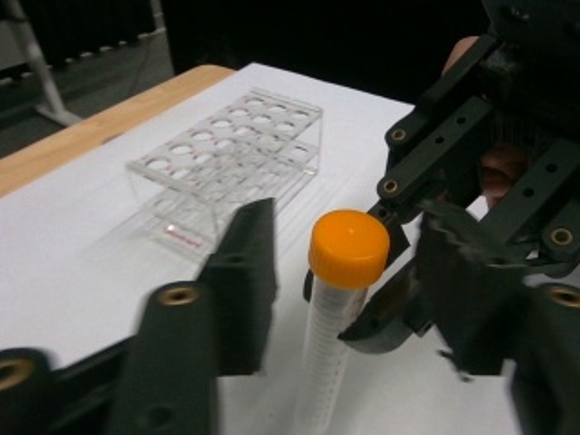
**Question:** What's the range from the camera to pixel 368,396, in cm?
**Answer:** Approximately 23.4 centimeters.

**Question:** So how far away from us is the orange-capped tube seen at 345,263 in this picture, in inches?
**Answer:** Looks like 4.0 inches.

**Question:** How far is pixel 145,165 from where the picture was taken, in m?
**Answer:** It's 0.287 meters away.

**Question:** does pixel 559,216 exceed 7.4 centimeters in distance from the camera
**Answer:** yes

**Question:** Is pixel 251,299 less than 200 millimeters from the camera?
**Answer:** yes

